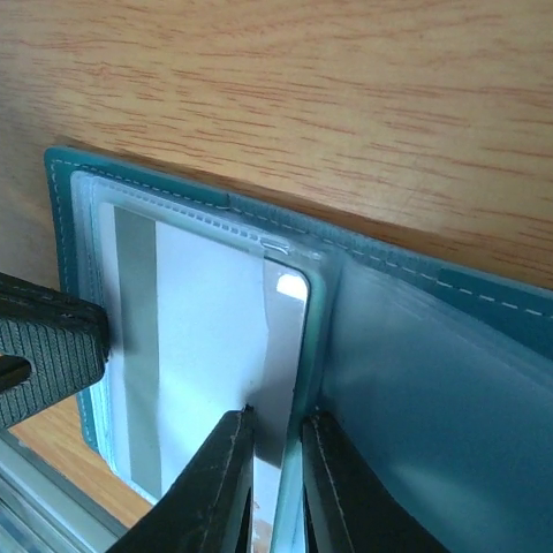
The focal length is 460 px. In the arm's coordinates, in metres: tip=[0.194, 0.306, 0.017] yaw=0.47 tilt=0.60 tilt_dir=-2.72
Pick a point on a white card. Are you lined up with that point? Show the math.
White card: pixel (209, 334)
Going straight down, the gripper lands at: (277, 433)
Gap right in the image ≈ -0.016 m
Gap up in the image ≈ 0.018 m
Image right, in the arm's axes = (cos(yaw), sin(yaw)) = (cos(0.47), sin(0.47)) = (0.892, 0.453)
Image up, in the arm's axes = (-sin(yaw), cos(yaw)) = (-0.453, 0.892)
Move = gap right × image right + gap up × image up = -0.016 × (0.892, 0.453) + 0.018 × (-0.453, 0.892) = (-0.022, 0.009) m
Goal = tip + move = (0.194, 0.306) + (-0.022, 0.009) = (0.172, 0.315) m
Distance to move = √((-0.022)² + 0.009²) = 0.024 m
Lined up (within 0.02 m)? 0.024 ≥ 0.02, so no
